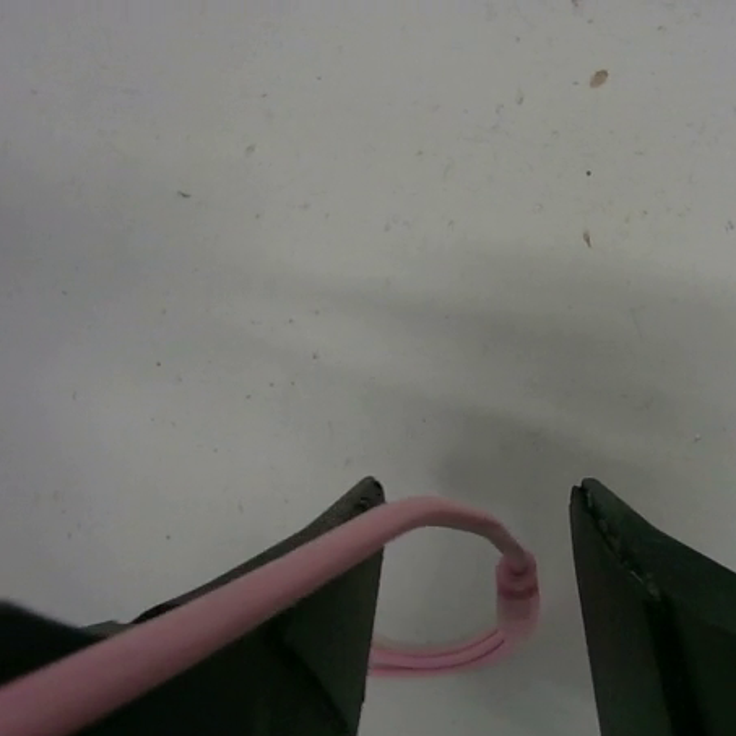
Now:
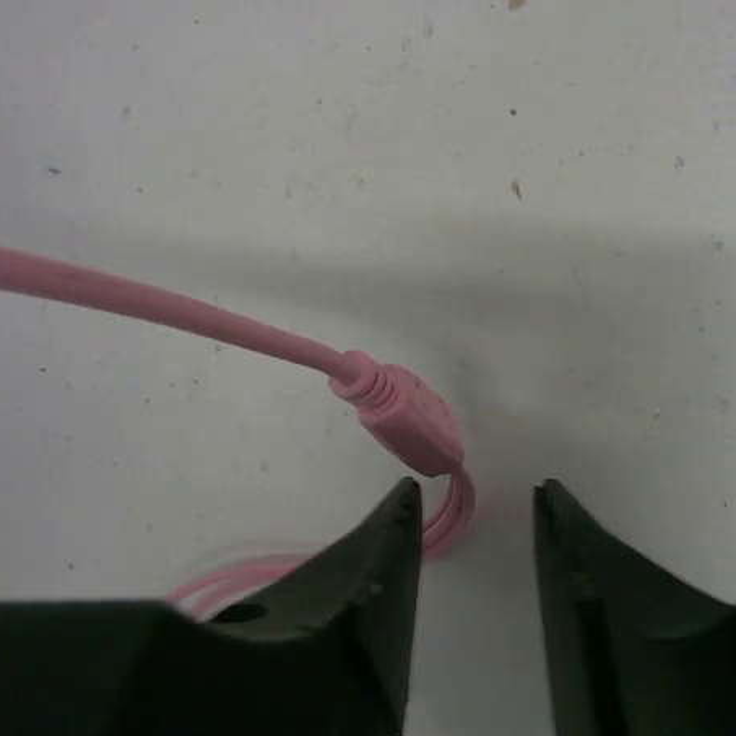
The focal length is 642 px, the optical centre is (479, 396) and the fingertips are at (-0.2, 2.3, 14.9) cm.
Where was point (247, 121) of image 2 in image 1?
[356, 164]
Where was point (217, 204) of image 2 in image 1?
[324, 233]
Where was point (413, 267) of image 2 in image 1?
[493, 299]
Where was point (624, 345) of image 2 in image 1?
[672, 378]
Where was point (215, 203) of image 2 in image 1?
[322, 232]
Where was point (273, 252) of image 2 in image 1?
[370, 277]
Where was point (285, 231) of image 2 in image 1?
[382, 260]
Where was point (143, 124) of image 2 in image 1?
[265, 160]
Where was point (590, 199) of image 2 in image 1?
[650, 251]
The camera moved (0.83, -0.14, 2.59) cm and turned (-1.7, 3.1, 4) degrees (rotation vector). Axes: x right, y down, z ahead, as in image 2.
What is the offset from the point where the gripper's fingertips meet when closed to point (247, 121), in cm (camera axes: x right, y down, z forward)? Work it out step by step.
Match in image 1: (356, 164)
Lens distortion: small
With the camera's turn undone = (356, 164) rotated by (1.7, -3.1, -4) degrees = (301, 150)
Disparity in x = 301 - 247 = 54 px
Pixels from centre = 301 - 479 = -178 px
Depth = (focal length * move right - pixels from centre * move ahead) / disparity = (642 * 0.83 - (-178) * 2.59) / 54 = (532.86 - (-461.02)) / 54 = 993.88 / 54 = 18.4 cm
Right of the camera = (x - centre x) * depth / focal length = (247 - 479) * 18.4 / 642 = -6.6 cm
Down from the camera = (y - centre y) * depth / focal length = (121 - 396) * 18.4 / 642 = -7.9 cm
From the fingertips = (right, down, depth) - fingertips = (-6.6, -7.9, 18.4) - (-0.2, 2.3, 14.9) = (-6.4, -10.2, 3.5) cm
Would the fingertips close on that exact spot? no
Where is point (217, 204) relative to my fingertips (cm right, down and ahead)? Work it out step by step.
Match in image 1: (324, 233)
Lens distortion: small
With the camera's turn undone = (324, 233) rotated by (1.7, -3.1, -4) degrees = (273, 223)
Disparity in x = 273 - 217 = 56 px
Pixels from centre = 273 - 479 = -206 px
Depth = (focal length * move right - pixels from centre * move ahead) / disparity = (642 * 0.83 - (-206) * 2.59) / 56 = (532.86 - (-533.54)) / 56 = 1066.4 / 56 = 19.0 cm
Right of the camera = (x - centre x) * depth / focal length = (217 - 479) * 19.0 / 642 = -7.8 cm
Down from the camera = (y - centre y) * depth / focal length = (204 - 396) * 19.0 / 642 = -5.7 cm
From the fingertips = (right, down, depth) - fingertips = (-7.8, -5.7, 19.0) - (-0.2, 2.3, 14.9) = (-7.6, -8.0, 4.1) cm
Would the fingertips close on that exact spot? no
